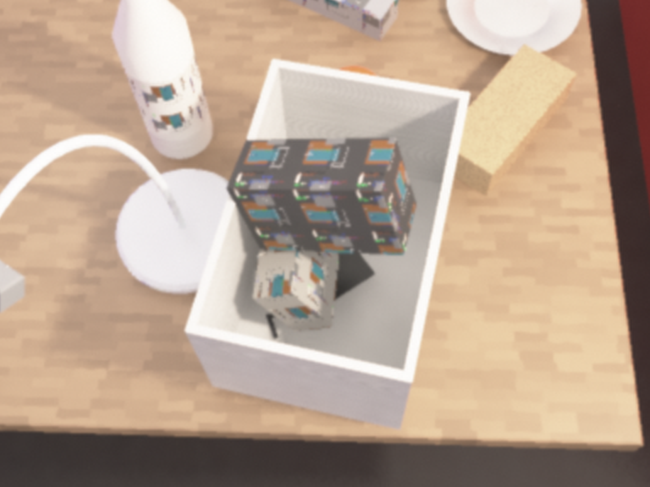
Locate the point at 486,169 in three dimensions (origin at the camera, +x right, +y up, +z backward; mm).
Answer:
(177, 81, -933)

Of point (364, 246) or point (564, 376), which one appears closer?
point (364, 246)

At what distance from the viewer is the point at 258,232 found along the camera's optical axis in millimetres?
818

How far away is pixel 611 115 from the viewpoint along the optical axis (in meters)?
1.79

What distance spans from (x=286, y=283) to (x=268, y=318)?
0.10m

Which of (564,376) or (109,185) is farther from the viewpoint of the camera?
(109,185)

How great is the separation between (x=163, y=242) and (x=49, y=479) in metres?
0.75

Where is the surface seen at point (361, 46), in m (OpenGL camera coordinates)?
(0.045, 0.249, -1.074)

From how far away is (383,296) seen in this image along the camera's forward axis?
3.024 feet

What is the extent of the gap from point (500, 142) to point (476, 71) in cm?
14.5

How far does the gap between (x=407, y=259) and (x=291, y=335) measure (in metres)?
0.15

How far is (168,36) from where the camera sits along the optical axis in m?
0.83

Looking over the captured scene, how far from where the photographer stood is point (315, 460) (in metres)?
1.49

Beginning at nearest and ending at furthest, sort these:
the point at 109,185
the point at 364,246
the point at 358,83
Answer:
the point at 364,246
the point at 358,83
the point at 109,185

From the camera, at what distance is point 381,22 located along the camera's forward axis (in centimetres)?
104.6

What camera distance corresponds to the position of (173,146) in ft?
3.23

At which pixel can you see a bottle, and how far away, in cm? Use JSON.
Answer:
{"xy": [158, 56], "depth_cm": 84.0}

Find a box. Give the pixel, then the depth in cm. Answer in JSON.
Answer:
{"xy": [510, 117], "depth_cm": 96.2}

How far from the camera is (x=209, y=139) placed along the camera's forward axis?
1013mm
